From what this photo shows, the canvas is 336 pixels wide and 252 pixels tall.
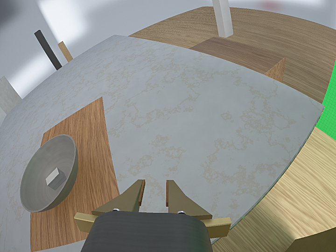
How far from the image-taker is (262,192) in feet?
0.565

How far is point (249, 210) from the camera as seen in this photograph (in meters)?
0.165

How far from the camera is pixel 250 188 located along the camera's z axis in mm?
182

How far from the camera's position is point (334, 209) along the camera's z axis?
533mm

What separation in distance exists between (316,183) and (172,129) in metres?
1.018

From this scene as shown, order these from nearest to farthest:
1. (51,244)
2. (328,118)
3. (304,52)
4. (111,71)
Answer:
(51,244), (111,71), (328,118), (304,52)

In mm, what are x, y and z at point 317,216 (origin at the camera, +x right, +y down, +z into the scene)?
(816, 494, 567)

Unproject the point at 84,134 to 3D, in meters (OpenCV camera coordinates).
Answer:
(-0.192, 0.019, 0.356)

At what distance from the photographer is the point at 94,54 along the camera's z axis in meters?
0.869

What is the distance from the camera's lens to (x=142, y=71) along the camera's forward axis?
477 mm

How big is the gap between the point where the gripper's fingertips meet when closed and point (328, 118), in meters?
1.272

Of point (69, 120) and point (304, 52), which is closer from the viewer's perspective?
point (69, 120)

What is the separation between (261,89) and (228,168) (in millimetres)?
182

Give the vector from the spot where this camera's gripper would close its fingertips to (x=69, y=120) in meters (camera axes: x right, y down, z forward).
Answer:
(-0.268, -0.064, 0.287)

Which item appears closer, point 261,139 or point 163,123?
point 261,139

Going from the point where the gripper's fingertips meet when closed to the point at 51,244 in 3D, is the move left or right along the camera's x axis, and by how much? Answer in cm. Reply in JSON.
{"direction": "left", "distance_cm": 18.9}

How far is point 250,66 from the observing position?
1024 mm

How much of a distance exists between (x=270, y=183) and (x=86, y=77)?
2.280 ft

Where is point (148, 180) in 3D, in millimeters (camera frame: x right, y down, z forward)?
(-28, 79, 233)

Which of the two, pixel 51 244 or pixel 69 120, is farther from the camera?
pixel 69 120

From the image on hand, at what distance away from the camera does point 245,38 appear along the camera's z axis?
84.16 inches

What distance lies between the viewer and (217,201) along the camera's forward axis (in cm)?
18.5

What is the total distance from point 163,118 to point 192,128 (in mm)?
64

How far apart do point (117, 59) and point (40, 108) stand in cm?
41.5

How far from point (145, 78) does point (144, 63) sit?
102mm

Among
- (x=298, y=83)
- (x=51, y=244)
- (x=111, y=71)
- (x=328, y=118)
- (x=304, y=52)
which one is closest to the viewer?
(x=51, y=244)
